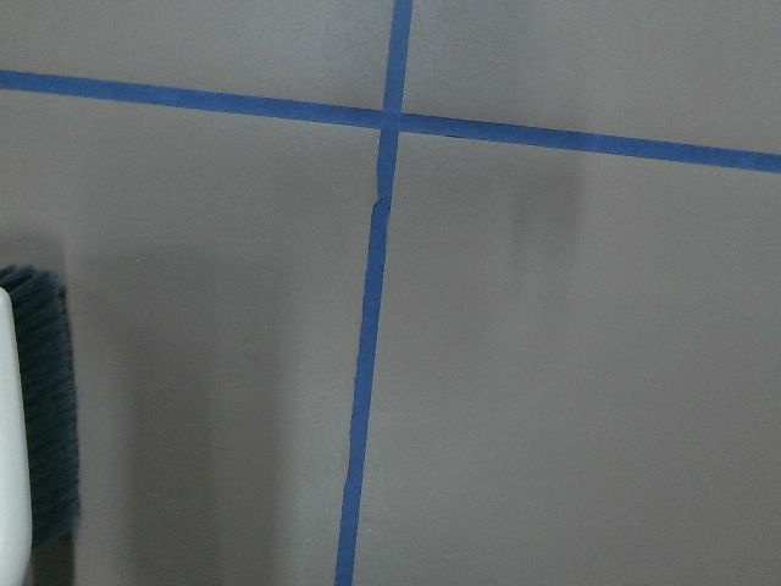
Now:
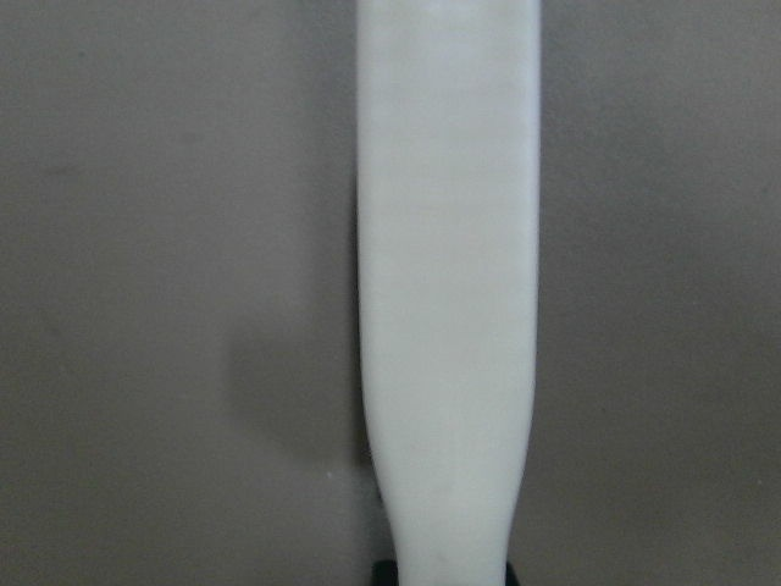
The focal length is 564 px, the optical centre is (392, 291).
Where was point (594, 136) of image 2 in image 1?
[93, 343]
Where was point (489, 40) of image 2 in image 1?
out of view
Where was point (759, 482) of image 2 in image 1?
[206, 544]
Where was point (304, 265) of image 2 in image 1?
out of view
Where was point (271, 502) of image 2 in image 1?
out of view
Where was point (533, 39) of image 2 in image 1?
out of view
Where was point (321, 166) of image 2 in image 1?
out of view
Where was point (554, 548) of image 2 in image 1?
out of view
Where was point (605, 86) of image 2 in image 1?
[97, 314]
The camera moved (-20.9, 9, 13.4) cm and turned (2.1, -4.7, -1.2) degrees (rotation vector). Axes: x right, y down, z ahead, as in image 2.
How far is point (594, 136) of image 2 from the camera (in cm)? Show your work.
In image 1: (93, 343)
Lens distortion: small
Without the rotation = (93, 343) rotated by (-2.1, 4.7, 1.2) degrees = (148, 356)
Parallax in x = 148 - 594 = -446 px
Pixels from centre = 148 - 392 = -244 px
Depth = (focal length * move right - pixels from centre * move ahead) / parallax = (564 * (-20.9) - (-244) * 13.4) / (-446) = (-11787.6 - (-3269.6)) / (-446) = -8518 / (-446) = 19.1 cm
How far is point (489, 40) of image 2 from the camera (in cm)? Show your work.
In image 1: out of view, so can't triangulate
Depth by eye ~ 13.4 cm
